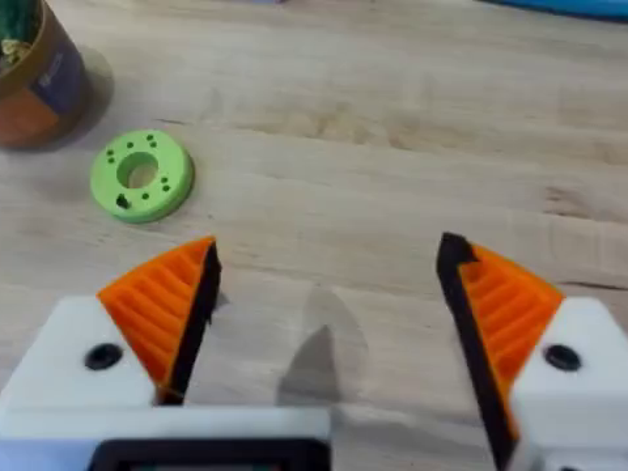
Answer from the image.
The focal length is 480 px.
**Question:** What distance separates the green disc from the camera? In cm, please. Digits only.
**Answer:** 44.7

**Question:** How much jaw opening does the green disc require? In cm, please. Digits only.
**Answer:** 8.5

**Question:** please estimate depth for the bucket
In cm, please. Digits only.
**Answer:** 41.0

